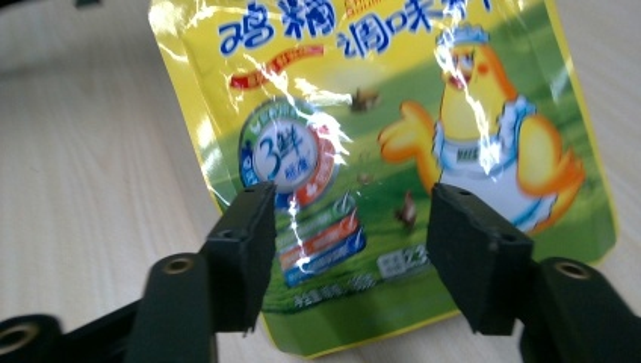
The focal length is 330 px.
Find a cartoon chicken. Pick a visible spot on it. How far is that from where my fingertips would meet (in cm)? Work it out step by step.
Where the fingertips would meet: at (345, 206), depth ≈ 11.2 cm
Cartoon chicken: at (489, 150), depth ≈ 13.6 cm
Forward = object depth − fingertip depth = 13.6 − 11.2 = 2.4 cm
Right of the fingertips ≈ 6.2 cm
Down from the fingertips ≈ -2.2 cm
Distance = √(forward² + right² + down²) = √(2.4² + 6.2² + (-2.2)²) = 7.0 cm
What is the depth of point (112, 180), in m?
0.19
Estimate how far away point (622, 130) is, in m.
0.18
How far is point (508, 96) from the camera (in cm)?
13.5
